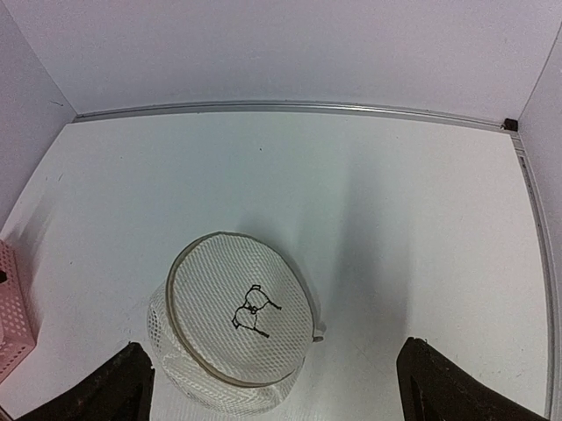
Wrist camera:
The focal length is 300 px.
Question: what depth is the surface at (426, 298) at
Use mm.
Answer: 331 mm.

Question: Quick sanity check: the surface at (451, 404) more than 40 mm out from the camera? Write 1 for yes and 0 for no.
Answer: 1

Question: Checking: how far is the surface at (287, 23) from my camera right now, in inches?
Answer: 17.3 in.

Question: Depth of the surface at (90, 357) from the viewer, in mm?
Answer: 355 mm.

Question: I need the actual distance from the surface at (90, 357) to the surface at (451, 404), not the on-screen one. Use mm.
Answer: 466 mm.

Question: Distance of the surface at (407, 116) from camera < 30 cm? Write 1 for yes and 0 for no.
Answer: 0

